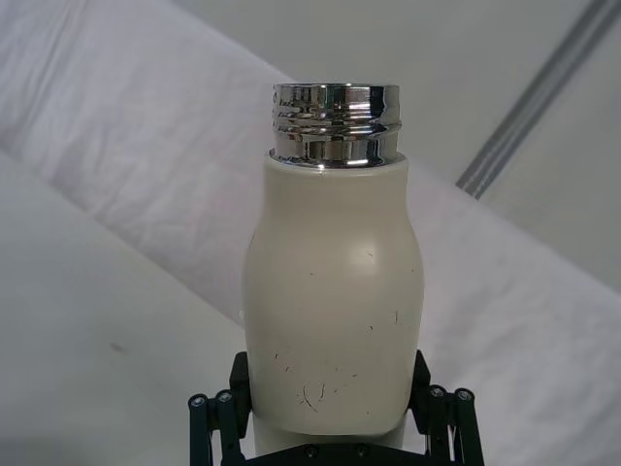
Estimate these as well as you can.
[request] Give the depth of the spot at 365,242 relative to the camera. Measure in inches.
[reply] 4.5 in
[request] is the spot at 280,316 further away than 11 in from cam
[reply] No
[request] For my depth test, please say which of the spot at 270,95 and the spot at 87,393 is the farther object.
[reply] The spot at 270,95
